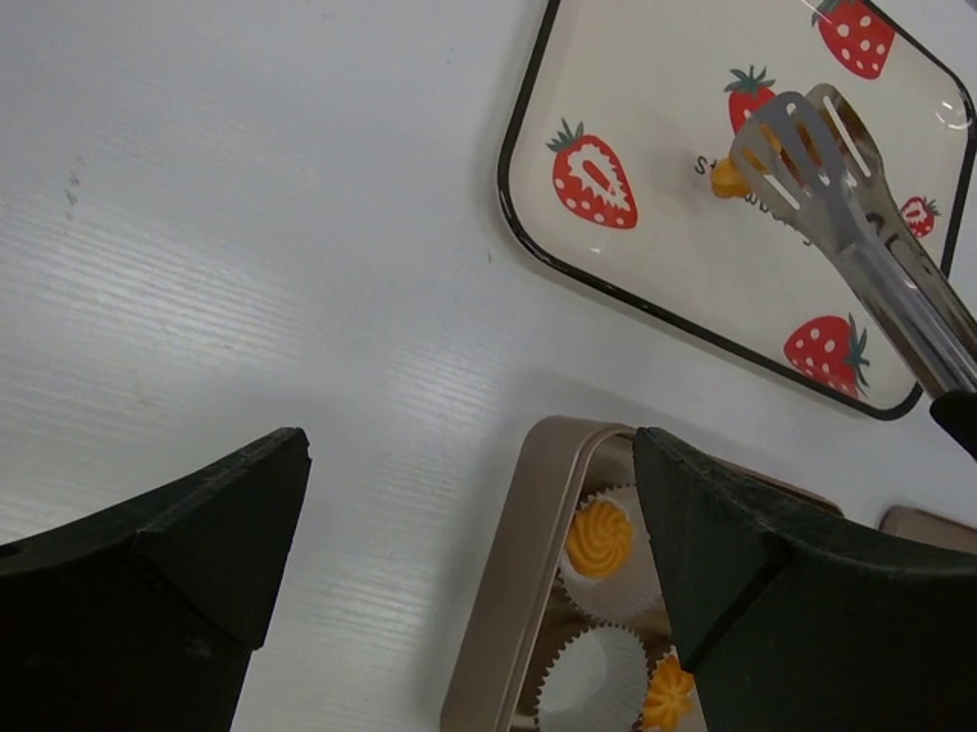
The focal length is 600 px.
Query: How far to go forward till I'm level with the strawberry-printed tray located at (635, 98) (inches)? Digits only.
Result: 10.0
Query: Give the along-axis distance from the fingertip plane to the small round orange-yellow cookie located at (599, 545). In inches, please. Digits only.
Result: 1.9
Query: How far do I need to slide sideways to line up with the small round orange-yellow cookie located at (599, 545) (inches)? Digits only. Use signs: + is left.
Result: -2.5
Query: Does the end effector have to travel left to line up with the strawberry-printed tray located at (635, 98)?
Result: No.
